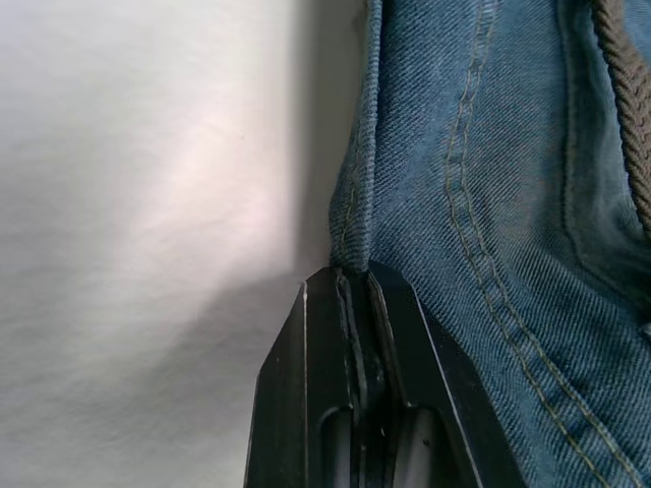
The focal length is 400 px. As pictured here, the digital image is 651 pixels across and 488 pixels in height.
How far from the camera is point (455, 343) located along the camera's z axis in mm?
68

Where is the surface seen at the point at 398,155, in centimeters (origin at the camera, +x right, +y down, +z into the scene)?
(1.6, -1.9, 9.0)

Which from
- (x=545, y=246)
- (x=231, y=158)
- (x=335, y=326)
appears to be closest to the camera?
(x=335, y=326)

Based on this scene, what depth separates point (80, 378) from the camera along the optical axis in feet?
0.240

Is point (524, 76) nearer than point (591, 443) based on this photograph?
No

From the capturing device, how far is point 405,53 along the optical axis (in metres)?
0.086

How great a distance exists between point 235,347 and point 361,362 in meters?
0.035

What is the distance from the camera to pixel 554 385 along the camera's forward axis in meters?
0.093

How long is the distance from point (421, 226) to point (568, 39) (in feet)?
0.293

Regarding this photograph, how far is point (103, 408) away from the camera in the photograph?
75 mm

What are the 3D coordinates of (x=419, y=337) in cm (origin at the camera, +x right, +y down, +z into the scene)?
(1.5, 1.6, 6.5)

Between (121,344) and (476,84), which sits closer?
(121,344)

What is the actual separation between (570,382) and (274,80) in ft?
0.323

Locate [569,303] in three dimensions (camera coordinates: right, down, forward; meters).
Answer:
(0.065, 0.017, 0.106)

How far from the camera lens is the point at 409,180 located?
0.097 meters

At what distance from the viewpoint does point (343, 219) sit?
8.3 cm

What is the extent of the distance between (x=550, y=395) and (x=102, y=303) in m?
0.099

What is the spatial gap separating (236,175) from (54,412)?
2.22 inches

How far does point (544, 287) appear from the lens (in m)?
0.109

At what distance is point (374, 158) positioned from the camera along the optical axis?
86 millimetres

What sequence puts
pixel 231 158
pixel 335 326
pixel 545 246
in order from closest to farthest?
1. pixel 335 326
2. pixel 231 158
3. pixel 545 246
